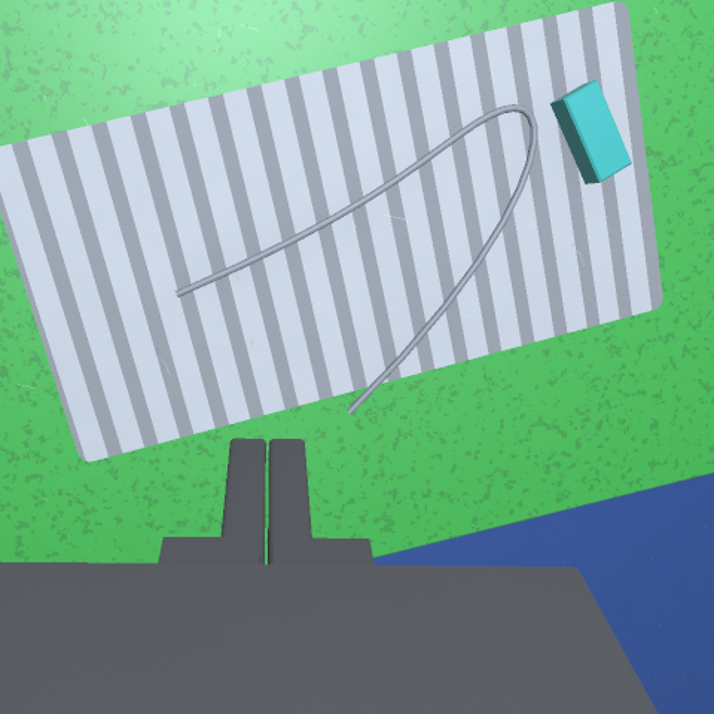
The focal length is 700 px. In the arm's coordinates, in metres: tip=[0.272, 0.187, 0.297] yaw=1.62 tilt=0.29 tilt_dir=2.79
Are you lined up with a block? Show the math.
Block: pixel (591, 133)
Going straight down, the gripper lands at: (218, 319)
Error right in the picture ≈ 0.229 m
Error up in the picture ≈ 0.118 m
Picture right, in the arm's axes = (cos(yaw), sin(yaw)) = (cos(1.62), sin(1.62)) = (-0.049, 0.999)
Picture up, in the arm's axes = (-sin(yaw), cos(yaw)) = (-0.999, -0.049)
Move = error right × picture right + error up × picture up = 0.229 × (-0.049, 0.999) + 0.118 × (-0.999, -0.049) = (-0.129, 0.223) m
Goal = tip + move = (0.272, 0.187) + (-0.129, 0.223) = (0.143, 0.410) m
Distance to move = √((-0.129)² + 0.223²) = 0.258 m
Lined up (within 0.02 m)? 0.258 ≥ 0.02, so no
